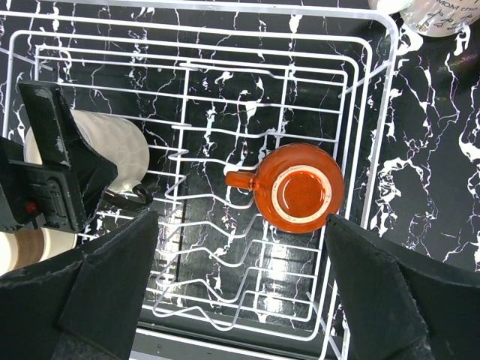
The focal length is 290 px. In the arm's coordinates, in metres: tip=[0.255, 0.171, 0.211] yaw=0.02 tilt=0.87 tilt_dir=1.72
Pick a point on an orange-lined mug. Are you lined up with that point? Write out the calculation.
Orange-lined mug: pixel (295, 184)
Where the gripper would land, going straight down: (260, 203)
Offset right in the picture ≈ 0.030 m
Offset up in the picture ≈ 0.017 m
Picture right, in the arm's axes = (cos(yaw), sin(yaw)) = (cos(0.02), sin(0.02)) = (1.000, 0.020)
Picture up, in the arm's axes = (-sin(yaw), cos(yaw)) = (-0.020, 1.000)
Move = offset right × picture right + offset up × picture up = 0.030 × (1.000, 0.020) + 0.017 × (-0.020, 1.000) = (0.030, 0.018) m
New position = tip + move = (0.255, 0.171) + (0.030, 0.018) = (0.285, 0.189) m
Distance to move = √(0.030² + 0.018²) = 0.035 m
Lined up (within 0.02 m)? 0.035 ≥ 0.02, so no
